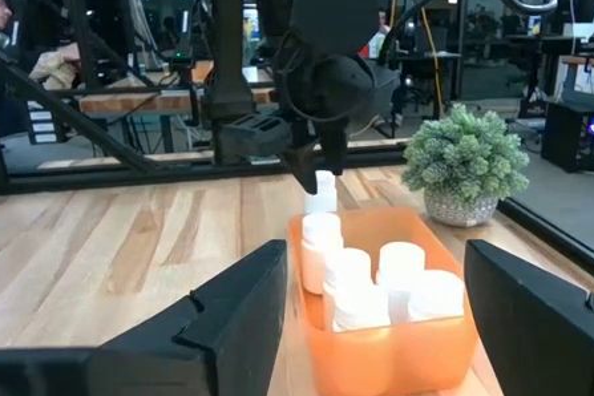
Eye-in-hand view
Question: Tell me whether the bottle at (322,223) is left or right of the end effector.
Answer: Left.

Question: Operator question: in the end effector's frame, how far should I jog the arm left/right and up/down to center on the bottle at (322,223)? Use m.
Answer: The sideways and vertical offset from the gripper's axis to the bottle at (322,223) is 0.031 meters to the left and 0.116 meters down.

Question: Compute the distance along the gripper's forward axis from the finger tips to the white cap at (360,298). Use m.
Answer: Approx. 0.163 meters.

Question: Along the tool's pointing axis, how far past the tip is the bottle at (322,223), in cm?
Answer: 27.2 centimeters or so.

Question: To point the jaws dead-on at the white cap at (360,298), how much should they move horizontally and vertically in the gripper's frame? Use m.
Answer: It's 0.002 meters to the right and 0.123 meters down.

